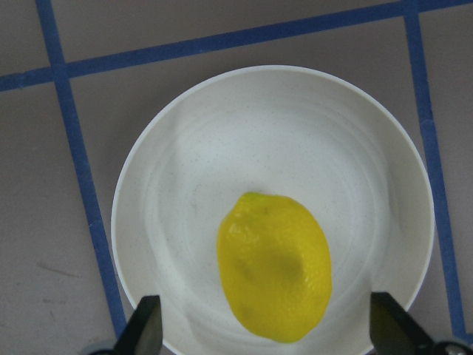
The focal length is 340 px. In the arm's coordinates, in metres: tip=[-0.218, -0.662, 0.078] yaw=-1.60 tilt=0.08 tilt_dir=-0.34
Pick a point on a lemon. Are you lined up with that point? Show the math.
Lemon: at (273, 254)
Where the gripper would land: (261, 292)
Gap right in the image ≈ 0.007 m
Gap up in the image ≈ 0.019 m
Image right, in the arm's axes = (cos(yaw), sin(yaw)) = (cos(-1.60), sin(-1.60)) = (-0.029, -1.000)
Image up, in the arm's axes = (-sin(yaw), cos(yaw)) = (1.000, -0.029)
Move = gap right · image right + gap up · image up = 0.007 · (-0.029, -1.000) + 0.019 · (1.000, -0.029) = (0.019, -0.008) m
New position = tip + move = (-0.218, -0.662) + (0.019, -0.008) = (-0.199, -0.670) m
Length of the move = √(0.019² + (-0.008)²) = 0.021 m
Lined up (within 0.02 m)? 0.021 ≥ 0.02, so no
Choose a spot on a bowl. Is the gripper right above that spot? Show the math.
Bowl: at (293, 132)
Where the gripper would land: (261, 292)
Gap right in the image ≈ 0.028 m
Gap up in the image ≈ 0.086 m
Image right, in the arm's axes = (cos(yaw), sin(yaw)) = (cos(-1.60), sin(-1.60)) = (-0.029, -1.000)
Image up, in the arm's axes = (-sin(yaw), cos(yaw)) = (1.000, -0.029)
Move = gap right · image right + gap up · image up = 0.028 · (-0.029, -1.000) + 0.086 · (1.000, -0.029) = (0.085, -0.030) m
New position = tip + move = (-0.218, -0.662) + (0.085, -0.030) = (-0.133, -0.692) m
Length of the move = √(0.085² + (-0.030)²) = 0.090 m
Lined up (within 0.02 m)? 0.090 ≥ 0.02, so no
